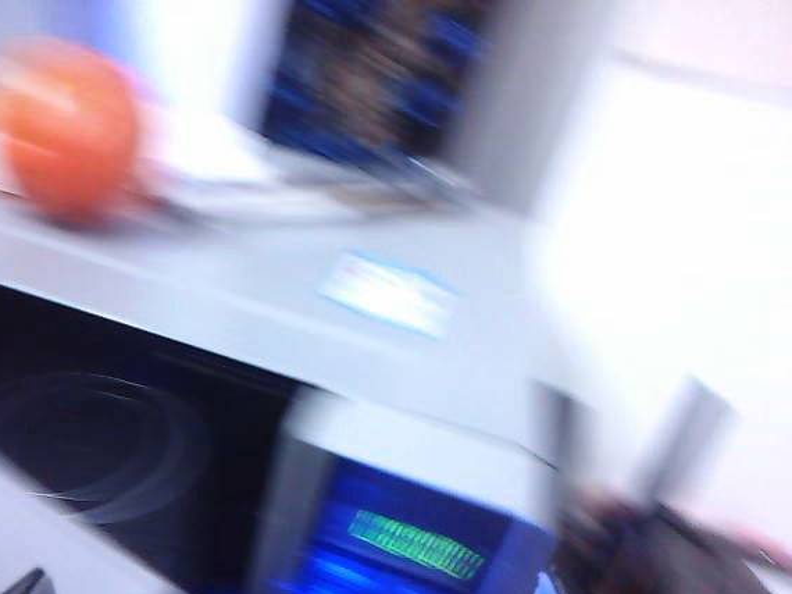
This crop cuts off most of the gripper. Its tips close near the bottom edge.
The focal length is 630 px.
Where is the blue-edged sticker left-right relative to the gripper fingers, and how far? A rough figure will do. 0.02 metres to the right.
Determine the axial distance between the fingertips and the blue-edged sticker. A rough figure will do. 0.22 metres.
